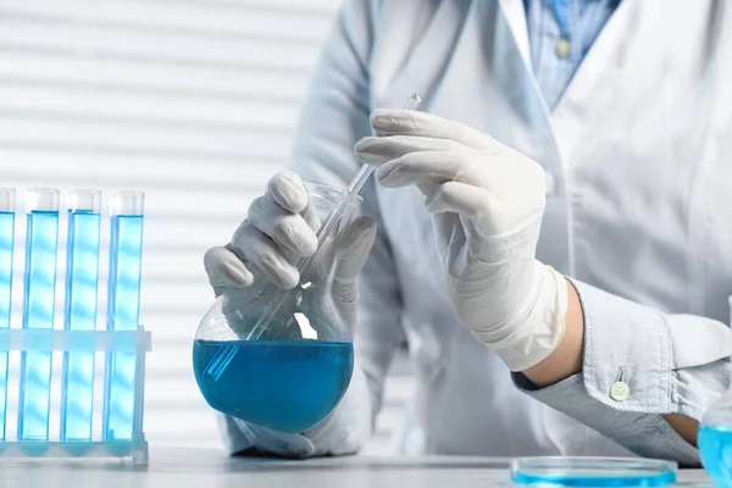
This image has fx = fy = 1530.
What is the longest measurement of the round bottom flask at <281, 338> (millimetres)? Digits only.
136
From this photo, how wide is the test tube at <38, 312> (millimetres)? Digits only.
17
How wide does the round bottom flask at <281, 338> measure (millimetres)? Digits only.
84
